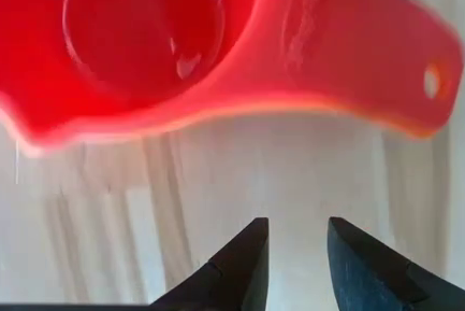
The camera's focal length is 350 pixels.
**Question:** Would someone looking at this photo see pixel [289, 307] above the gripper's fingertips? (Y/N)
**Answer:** N

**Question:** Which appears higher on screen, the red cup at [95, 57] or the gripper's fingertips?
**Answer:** the red cup at [95, 57]

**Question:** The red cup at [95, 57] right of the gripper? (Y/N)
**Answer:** N

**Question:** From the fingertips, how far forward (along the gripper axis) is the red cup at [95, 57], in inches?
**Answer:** 1.3

